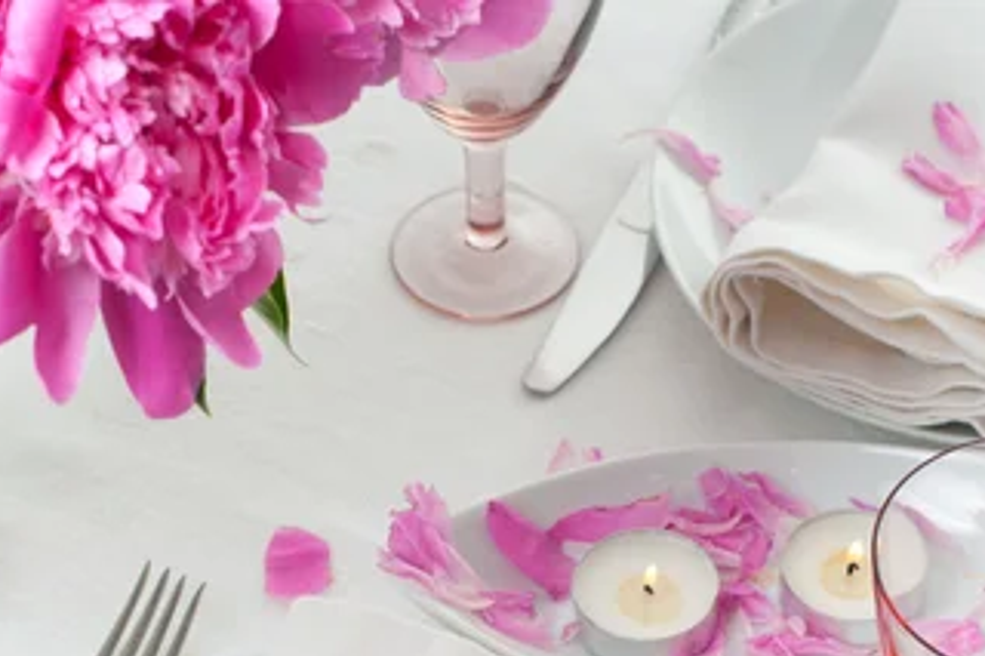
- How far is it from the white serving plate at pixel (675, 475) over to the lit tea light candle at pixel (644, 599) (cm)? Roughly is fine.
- 5 centimetres.
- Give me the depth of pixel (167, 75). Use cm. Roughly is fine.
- 72 centimetres.
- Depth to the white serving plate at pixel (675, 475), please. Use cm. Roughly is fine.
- 96 centimetres.
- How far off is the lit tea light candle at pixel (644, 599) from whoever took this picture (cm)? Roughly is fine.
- 93 centimetres.
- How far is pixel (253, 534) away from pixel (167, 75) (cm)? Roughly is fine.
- 27 centimetres.
